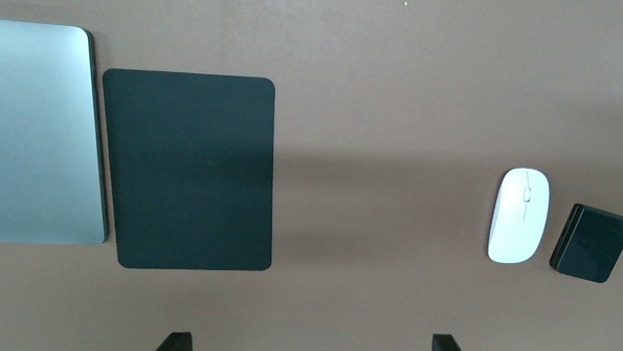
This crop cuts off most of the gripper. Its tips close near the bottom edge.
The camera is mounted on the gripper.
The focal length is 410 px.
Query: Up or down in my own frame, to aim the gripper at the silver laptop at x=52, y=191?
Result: up
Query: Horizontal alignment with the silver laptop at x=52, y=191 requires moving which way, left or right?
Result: left
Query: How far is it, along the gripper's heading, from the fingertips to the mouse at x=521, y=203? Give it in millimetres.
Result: 276 millimetres
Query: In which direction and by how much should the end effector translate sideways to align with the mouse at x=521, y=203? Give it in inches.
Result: right 8.2 inches
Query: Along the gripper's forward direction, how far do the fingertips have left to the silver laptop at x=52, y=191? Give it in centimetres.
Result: 23.4 centimetres
